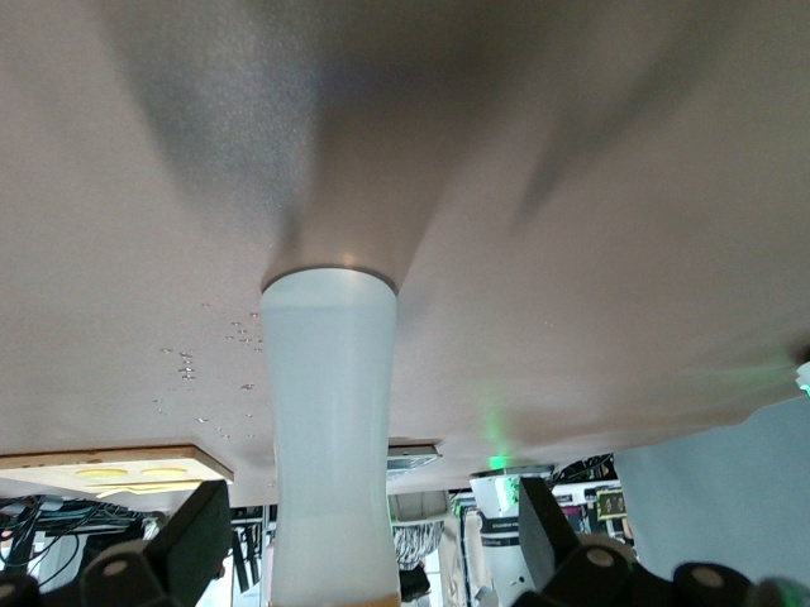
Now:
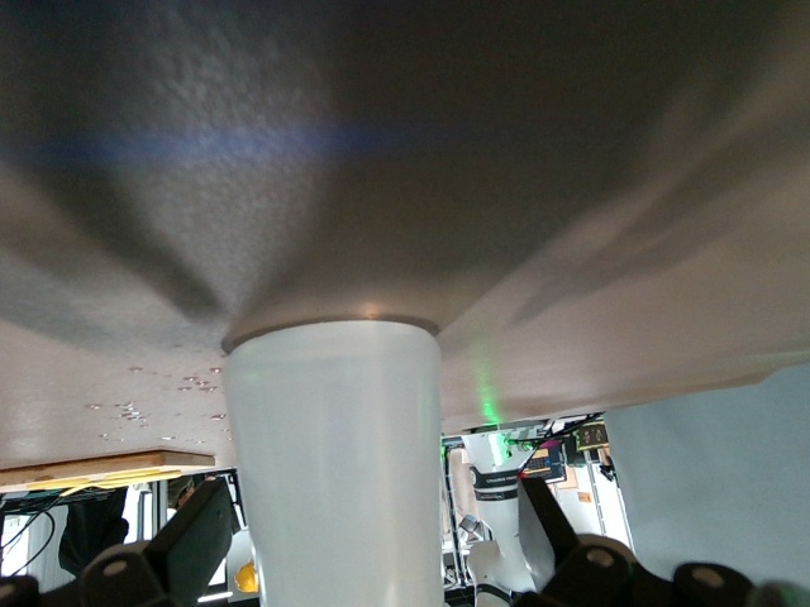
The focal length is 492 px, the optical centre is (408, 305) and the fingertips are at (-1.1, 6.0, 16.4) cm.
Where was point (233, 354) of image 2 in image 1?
[266, 295]
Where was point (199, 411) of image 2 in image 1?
[234, 376]
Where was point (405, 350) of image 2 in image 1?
[372, 304]
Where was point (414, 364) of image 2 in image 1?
[377, 319]
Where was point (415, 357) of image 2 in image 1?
[378, 311]
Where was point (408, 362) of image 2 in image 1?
[372, 316]
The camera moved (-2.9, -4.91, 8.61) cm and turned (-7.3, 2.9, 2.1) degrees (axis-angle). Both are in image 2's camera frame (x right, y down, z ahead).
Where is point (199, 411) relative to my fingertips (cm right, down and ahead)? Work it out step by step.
In image 1: (234, 376)
Lens distortion: small
Corrected for the turn = (234, 376) rotated by (7.3, -2.9, -2.1) degrees = (209, 320)
Parallax in y = 320 − 411 = -91 px
Pixels from centre = 320 − 305 = 15 px
Depth = (focal length × move down − pixels from centre × move ahead) / parallax = (492 × (-4.91) − 15 × 8.61) / (-91) = (-2415.72 − 129.15) / (-91) = -2544.87 / (-91) = 28.0 cm
Right of the camera = (x − centre x) × depth / focal length = (199 − 408) × 28.0 / 492 = -11.9 cm
Down from the camera = (y − centre y) × depth / focal length = (411 − 305) × 28.0 / 492 = 6.0 cm
From the fingertips = (right, down, depth) − fingertips = (-11.9, 6.0, 28.0) − (-1.1, 6.0, 16.4) = (-10.8, 0.0, 11.6) cm
If I closed now, would that point be between the fingertips? no
